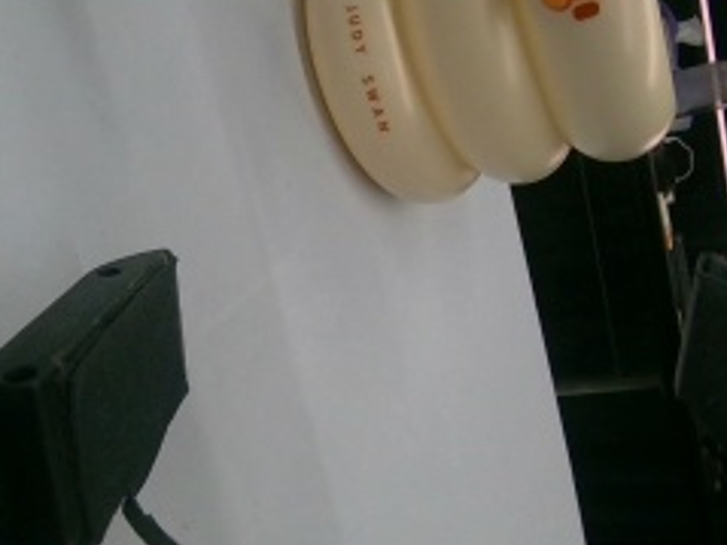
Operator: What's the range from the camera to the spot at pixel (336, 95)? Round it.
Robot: 0.19 metres.
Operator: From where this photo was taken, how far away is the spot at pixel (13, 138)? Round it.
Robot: 0.11 metres.
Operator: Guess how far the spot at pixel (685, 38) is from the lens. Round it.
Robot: 1.22 metres.
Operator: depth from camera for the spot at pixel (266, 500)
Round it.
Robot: 0.15 metres.
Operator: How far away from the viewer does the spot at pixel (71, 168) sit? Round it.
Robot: 0.12 metres.
